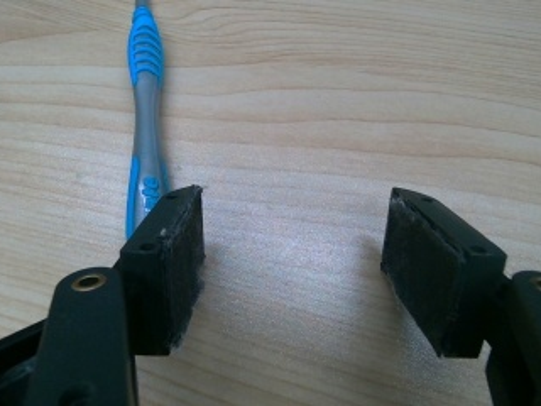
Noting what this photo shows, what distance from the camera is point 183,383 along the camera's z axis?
9.2cm

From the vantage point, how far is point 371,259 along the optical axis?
4.32 inches

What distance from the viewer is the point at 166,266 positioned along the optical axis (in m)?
0.067

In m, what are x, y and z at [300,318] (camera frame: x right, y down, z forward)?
(0.008, 0.032, 0.101)

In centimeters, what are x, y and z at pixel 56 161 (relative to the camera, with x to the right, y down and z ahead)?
(-7.3, -1.4, 12.4)

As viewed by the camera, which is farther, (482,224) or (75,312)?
(482,224)

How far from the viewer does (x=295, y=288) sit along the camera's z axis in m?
0.105

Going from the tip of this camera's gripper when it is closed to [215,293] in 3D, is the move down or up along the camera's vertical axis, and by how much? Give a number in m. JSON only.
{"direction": "down", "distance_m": 0.019}

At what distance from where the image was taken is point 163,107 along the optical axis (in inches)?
5.39

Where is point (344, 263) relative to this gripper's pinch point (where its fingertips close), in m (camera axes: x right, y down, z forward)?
(0.015, 0.011, -0.004)

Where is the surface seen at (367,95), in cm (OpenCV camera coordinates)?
(3.8, -4.1, 14.2)

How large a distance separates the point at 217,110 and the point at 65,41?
0.078 metres

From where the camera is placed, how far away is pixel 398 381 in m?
0.094

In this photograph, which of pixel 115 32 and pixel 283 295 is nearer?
pixel 283 295

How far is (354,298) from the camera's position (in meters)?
0.104

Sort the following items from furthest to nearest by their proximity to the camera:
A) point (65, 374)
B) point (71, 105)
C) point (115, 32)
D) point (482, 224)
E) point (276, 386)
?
1. point (115, 32)
2. point (71, 105)
3. point (482, 224)
4. point (276, 386)
5. point (65, 374)

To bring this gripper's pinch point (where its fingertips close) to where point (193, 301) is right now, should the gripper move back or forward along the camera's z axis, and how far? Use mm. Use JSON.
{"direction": "back", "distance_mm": 23}

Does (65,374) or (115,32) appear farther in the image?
(115,32)

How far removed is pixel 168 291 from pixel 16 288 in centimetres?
6.3

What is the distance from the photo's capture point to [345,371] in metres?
0.094

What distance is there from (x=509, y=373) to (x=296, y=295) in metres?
0.053

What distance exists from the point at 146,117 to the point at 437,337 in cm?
10.5

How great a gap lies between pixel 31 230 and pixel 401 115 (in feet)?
0.432

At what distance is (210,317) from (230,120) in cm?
7.0

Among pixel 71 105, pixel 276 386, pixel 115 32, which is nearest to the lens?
pixel 276 386

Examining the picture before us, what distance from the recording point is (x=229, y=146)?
0.422ft

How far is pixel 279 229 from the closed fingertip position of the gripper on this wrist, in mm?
5
